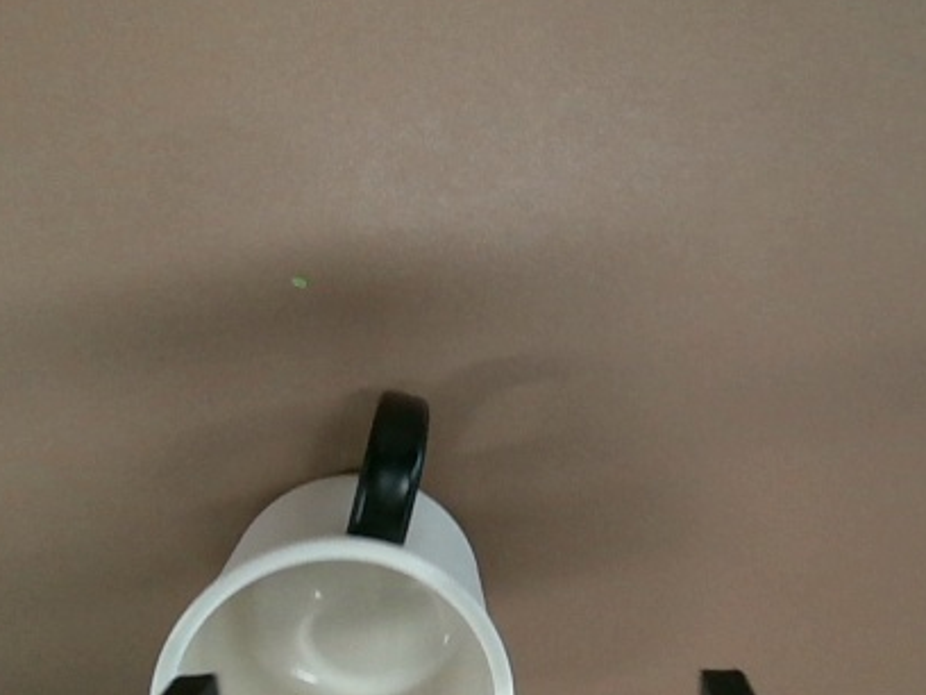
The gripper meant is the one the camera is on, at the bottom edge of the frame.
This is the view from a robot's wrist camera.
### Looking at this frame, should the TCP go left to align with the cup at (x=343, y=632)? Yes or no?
yes

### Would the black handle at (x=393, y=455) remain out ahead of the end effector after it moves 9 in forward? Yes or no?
no

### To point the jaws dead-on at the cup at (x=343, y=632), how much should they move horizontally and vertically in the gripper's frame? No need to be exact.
It's 5 cm to the left and 5 cm down.

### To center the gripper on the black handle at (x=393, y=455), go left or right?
Left, as far as I can tell.

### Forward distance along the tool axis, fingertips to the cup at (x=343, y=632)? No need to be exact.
Looks like 15 cm.

